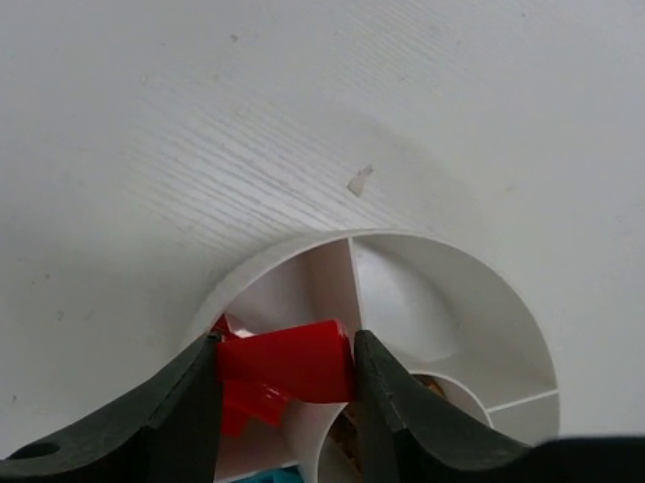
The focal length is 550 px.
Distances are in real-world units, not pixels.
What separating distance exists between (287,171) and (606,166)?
7.53 inches

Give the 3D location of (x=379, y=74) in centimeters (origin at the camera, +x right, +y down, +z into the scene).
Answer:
(3.0, -8.6, 29.1)

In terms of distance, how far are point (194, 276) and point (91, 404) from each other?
7.8 centimetres

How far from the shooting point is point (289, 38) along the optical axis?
0.915 ft

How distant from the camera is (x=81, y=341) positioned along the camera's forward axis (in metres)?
0.254

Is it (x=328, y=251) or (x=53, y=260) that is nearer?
(x=328, y=251)

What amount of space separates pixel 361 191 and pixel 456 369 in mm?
102

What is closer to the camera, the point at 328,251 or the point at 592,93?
the point at 328,251

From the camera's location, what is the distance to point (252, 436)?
0.626 ft

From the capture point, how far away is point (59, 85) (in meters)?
0.252

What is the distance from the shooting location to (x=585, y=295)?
0.326 meters

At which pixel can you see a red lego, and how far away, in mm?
(286,357), 133 mm

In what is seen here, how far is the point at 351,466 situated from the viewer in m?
0.187

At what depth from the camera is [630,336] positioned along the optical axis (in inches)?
13.18

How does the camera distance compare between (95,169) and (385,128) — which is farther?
(385,128)

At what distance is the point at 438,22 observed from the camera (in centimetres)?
29.9

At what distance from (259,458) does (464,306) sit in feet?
0.395

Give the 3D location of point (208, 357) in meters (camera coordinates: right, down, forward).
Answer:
(-0.025, 0.026, 0.120)
